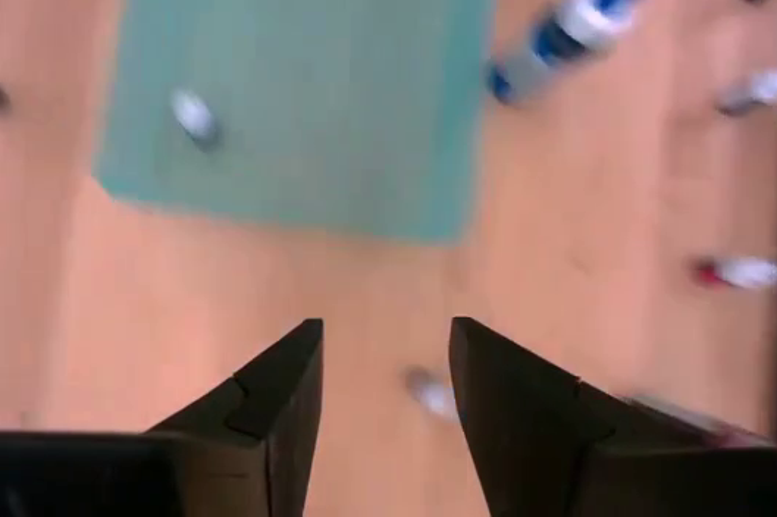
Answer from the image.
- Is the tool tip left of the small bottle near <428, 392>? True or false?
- true
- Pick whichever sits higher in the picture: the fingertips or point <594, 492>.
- The fingertips are higher in the picture.
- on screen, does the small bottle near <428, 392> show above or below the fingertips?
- In the image, the small bottle near <428, 392> is below the fingertips.
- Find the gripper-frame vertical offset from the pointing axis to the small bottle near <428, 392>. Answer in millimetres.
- Move the gripper 132 mm down.
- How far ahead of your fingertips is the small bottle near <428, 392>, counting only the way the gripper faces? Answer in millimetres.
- Estimated 162 mm.
